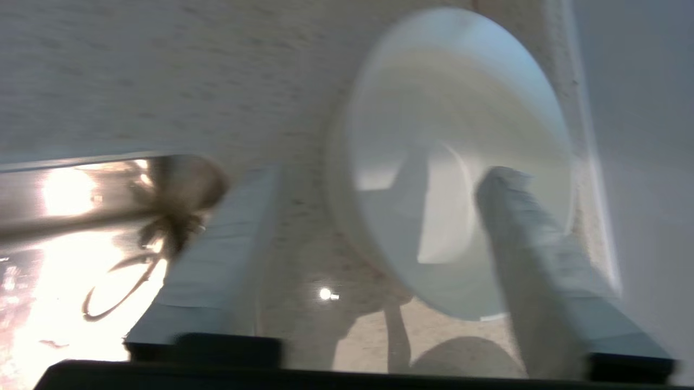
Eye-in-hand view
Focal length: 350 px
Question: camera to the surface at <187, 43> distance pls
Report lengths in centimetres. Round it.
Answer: Estimated at 15 cm.

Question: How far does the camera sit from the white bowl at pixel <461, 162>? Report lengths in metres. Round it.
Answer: 0.18 m or so.

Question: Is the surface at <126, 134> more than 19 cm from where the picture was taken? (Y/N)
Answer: N

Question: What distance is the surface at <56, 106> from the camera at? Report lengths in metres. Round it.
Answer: I'd say 0.13 m.

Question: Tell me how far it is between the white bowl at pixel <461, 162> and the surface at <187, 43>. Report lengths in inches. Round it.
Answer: My estimate is 6 in.

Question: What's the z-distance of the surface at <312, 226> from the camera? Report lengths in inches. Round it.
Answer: About 7 in.

